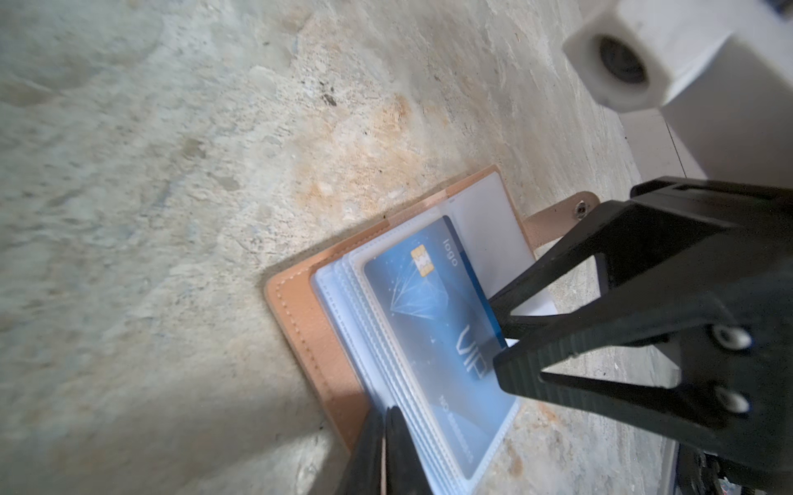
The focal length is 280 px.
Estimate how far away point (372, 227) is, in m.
0.117
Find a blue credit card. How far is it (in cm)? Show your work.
Pixel: (422, 279)
Opposite edges: (404, 240), (497, 433)
Apparent size = √((497 - 404)² + (433 - 240)²) = 214 px
Real size ≈ 8.6 cm
Depth = focal length · real size / apparent size = 280 · 8.6 / 214 = 11.3 cm
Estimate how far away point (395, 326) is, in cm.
10.0
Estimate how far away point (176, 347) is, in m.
0.074
